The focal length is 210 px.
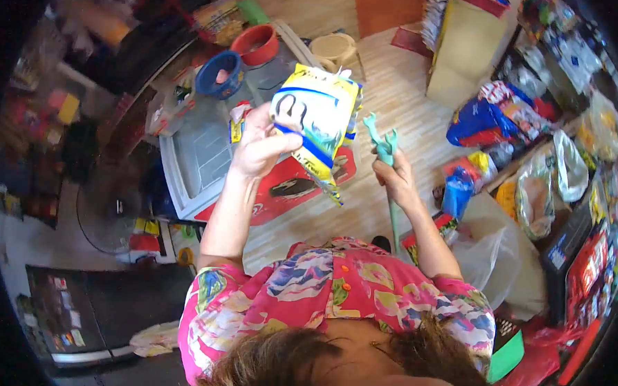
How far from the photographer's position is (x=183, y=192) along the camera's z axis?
0.751m

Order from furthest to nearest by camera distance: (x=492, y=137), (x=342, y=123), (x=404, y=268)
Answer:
(x=492, y=137) > (x=404, y=268) > (x=342, y=123)

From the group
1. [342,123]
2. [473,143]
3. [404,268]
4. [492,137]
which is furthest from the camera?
[473,143]

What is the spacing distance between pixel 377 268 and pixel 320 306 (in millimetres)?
125

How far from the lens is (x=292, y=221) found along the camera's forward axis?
54.23 inches

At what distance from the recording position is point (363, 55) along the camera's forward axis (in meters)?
1.467

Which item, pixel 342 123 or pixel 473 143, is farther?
pixel 473 143

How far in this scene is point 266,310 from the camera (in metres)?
0.217

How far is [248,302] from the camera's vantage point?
0.746 ft

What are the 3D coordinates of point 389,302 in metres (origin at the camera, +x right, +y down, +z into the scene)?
(0.101, 0.140, 0.230)

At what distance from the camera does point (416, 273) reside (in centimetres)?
28.5

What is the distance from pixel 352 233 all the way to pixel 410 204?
3.874 ft

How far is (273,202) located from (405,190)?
0.775 m

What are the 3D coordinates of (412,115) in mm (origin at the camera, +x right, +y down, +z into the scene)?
(730, -544, 1300)

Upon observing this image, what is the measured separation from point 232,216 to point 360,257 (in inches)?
8.55

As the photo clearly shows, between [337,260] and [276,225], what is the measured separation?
1085 mm

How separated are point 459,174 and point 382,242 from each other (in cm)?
61.1

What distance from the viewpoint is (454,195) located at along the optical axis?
2.623ft

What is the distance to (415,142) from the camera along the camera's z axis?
1.269m

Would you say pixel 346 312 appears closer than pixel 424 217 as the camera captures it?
Yes

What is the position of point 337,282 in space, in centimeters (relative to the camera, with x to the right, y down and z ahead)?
(3.8, 12.2, 26.7)

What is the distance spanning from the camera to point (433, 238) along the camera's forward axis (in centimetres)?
32.9
